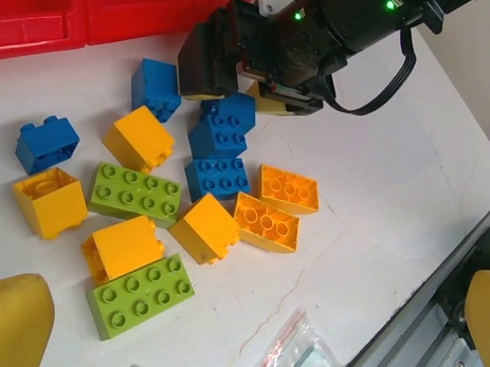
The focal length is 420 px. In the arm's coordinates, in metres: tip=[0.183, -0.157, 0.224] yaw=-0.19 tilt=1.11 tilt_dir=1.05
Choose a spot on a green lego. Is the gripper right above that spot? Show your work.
Green lego: at (122, 304)
Where the gripper would land: (64, 360)
Gap right in the picture ≈ 0.024 m
Gap up in the picture ≈ 0.031 m
Picture right, in the arm's axes = (cos(yaw), sin(yaw)) = (cos(-0.19), sin(-0.19)) = (0.982, -0.189)
Picture up, in the arm's axes = (-sin(yaw), cos(yaw)) = (0.189, 0.982)
Move = gap right × picture right + gap up × picture up = 0.024 × (0.982, -0.189) + 0.031 × (0.189, 0.982) = (0.029, 0.026) m
Target = tip + move = (0.183, -0.157) + (0.029, 0.026) = (0.212, -0.131) m
Distance to move = √(0.029² + 0.026²) = 0.039 m
Lined up (within 0.02 m)? 0.039 ≥ 0.02, so no
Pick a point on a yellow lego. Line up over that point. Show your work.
Yellow lego: at (50, 198)
Where the gripper would land: (64, 360)
Gap right in the picture ≈ -0.033 m
Gap up in the picture ≈ 0.086 m
Picture right, in the arm's axes = (cos(yaw), sin(yaw)) = (cos(-0.19), sin(-0.19)) = (0.982, -0.189)
Picture up, in the arm's axes = (-sin(yaw), cos(yaw)) = (0.189, 0.982)
Move = gap right × picture right + gap up × picture up = -0.033 × (0.982, -0.189) + 0.086 × (0.189, 0.982) = (-0.016, 0.091) m
Target = tip + move = (0.183, -0.157) + (-0.016, 0.091) = (0.167, -0.066) m
Distance to move = √((-0.016)² + 0.091²) = 0.092 m
Lined up before the move (within 0.02 m)? 0.092 ≥ 0.02, so no
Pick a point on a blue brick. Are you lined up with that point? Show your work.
Blue brick: at (44, 145)
Where the gripper would land: (64, 360)
Gap right in the picture ≈ -0.044 m
Gap up in the picture ≈ 0.120 m
Picture right, in the arm's axes = (cos(yaw), sin(yaw)) = (cos(-0.19), sin(-0.19)) = (0.982, -0.189)
Picture up, in the arm's axes = (-sin(yaw), cos(yaw)) = (0.189, 0.982)
Move = gap right × picture right + gap up × picture up = -0.044 × (0.982, -0.189) + 0.120 × (0.189, 0.982) = (-0.021, 0.126) m
Target = tip + move = (0.183, -0.157) + (-0.021, 0.126) = (0.162, -0.031) m
Distance to move = √((-0.021)² + 0.126²) = 0.128 m
Lined up (within 0.02 m)? 0.128 ≥ 0.02, so no
